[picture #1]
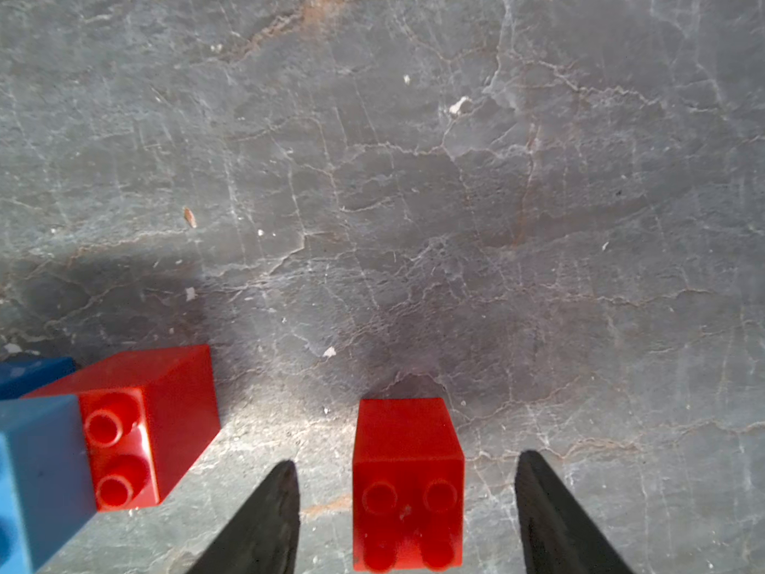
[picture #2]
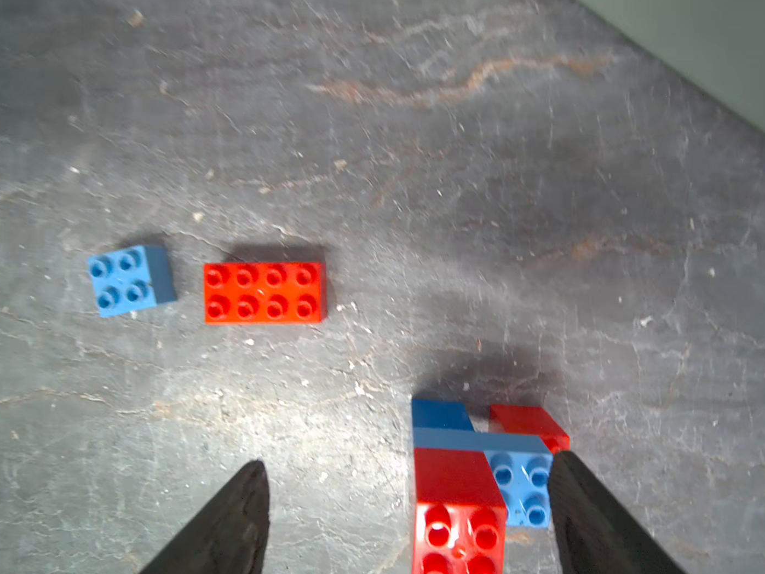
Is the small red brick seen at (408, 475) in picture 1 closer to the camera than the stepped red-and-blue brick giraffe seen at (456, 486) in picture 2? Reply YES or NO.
YES.
